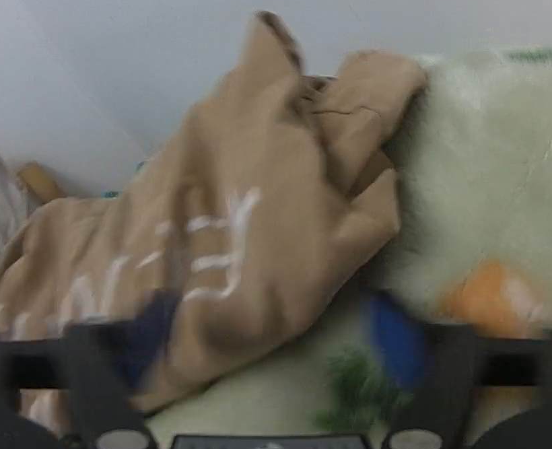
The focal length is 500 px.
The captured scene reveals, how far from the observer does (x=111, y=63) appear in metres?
0.962

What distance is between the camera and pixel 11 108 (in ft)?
3.914

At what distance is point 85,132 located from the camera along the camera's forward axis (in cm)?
132.0

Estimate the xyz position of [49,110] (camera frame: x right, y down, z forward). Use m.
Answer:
(-0.624, -0.304, 1.252)

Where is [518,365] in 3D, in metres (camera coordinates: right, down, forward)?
(0.043, 0.026, 0.080)

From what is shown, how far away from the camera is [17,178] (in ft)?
3.859

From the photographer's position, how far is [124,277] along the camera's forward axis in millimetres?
179

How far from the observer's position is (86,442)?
0.191 feet

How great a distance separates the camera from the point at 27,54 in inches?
46.40

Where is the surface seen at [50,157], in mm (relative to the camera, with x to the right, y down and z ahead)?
(-627, -176, 1281)

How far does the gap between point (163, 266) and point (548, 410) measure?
5.45 inches

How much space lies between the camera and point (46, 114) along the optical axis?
1249 millimetres

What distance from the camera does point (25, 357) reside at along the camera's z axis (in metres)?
0.079

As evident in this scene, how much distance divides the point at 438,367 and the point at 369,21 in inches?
13.66
